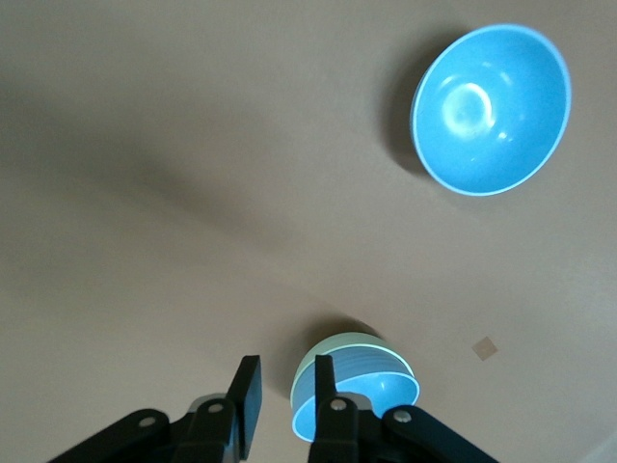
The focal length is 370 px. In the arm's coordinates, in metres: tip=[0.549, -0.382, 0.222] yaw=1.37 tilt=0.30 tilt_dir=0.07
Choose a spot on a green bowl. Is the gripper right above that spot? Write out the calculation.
Green bowl: at (334, 345)
Where the gripper would land: (281, 214)
Gap right in the image ≈ 0.047 m
Gap up in the image ≈ -0.128 m
Image right, in the arm's axes = (cos(yaw), sin(yaw)) = (cos(1.37), sin(1.37)) = (0.199, 0.980)
Image up, in the arm's axes = (-sin(yaw), cos(yaw)) = (-0.980, 0.199)
Move = gap right × image right + gap up × image up = 0.047 × (0.199, 0.980) + (-0.128) × (-0.980, 0.199) = (0.135, 0.021) m
Goal = tip + move = (0.549, -0.382) + (0.135, 0.021) = (0.684, -0.361) m
Length of the move = √(0.135² + 0.021²) = 0.137 m
Lined up (within 0.02 m)? 0.137 ≥ 0.02, so no
